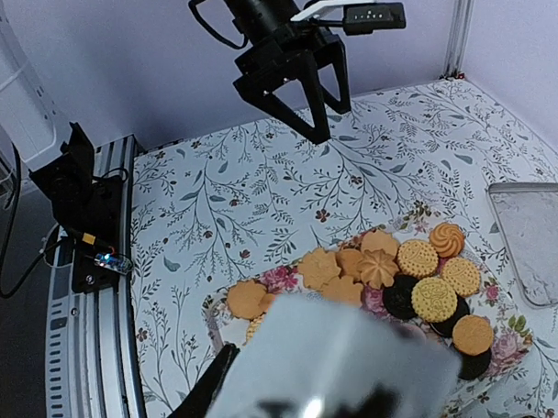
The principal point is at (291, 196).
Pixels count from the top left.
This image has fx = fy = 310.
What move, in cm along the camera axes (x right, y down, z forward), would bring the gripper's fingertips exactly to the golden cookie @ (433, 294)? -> 13.7, 4.3, 17.9
